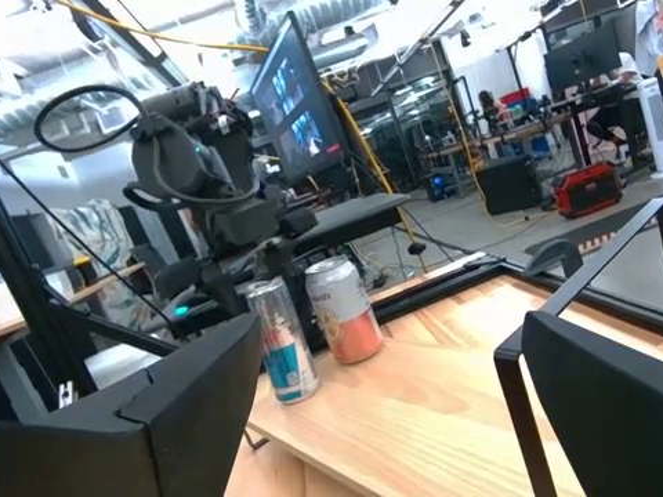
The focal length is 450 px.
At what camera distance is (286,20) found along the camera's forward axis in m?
1.073

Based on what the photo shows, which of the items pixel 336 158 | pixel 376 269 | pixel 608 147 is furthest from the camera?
pixel 608 147

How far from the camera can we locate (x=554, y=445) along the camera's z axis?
28.8cm

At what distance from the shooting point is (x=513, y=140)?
4501mm

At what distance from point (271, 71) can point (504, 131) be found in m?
3.944

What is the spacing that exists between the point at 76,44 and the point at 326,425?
4304mm

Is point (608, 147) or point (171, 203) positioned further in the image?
point (608, 147)

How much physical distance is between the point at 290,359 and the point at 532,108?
4878 mm

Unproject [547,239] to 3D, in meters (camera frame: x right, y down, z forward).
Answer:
(1.582, -0.065, 3.169)

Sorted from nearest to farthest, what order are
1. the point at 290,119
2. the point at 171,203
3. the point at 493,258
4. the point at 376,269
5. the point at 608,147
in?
the point at 171,203, the point at 493,258, the point at 290,119, the point at 376,269, the point at 608,147

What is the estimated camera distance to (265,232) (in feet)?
1.587

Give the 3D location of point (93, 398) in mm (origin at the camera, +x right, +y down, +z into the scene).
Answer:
(-35, 22, 66)

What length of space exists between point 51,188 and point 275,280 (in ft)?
15.263

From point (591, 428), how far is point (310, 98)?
1135 mm

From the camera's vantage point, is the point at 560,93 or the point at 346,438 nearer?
the point at 346,438

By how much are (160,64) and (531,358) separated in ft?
12.718

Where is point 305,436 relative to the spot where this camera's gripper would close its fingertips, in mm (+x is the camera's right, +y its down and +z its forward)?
(-40, 161, 317)

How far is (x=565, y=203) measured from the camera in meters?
3.540

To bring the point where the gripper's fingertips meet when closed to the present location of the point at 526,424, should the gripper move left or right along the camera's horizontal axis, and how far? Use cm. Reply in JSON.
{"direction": "right", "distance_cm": 6.3}

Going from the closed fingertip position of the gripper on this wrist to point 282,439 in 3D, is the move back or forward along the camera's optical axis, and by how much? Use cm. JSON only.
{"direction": "forward", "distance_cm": 32.9}

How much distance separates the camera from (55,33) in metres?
3.646

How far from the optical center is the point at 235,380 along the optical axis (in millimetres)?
88

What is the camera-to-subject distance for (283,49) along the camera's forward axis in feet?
3.812

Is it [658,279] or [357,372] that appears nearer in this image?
[357,372]

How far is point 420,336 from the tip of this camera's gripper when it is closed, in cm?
55.6

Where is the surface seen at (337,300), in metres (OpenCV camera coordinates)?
(0.008, 0.061, 0.523)

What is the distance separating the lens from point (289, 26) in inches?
42.35
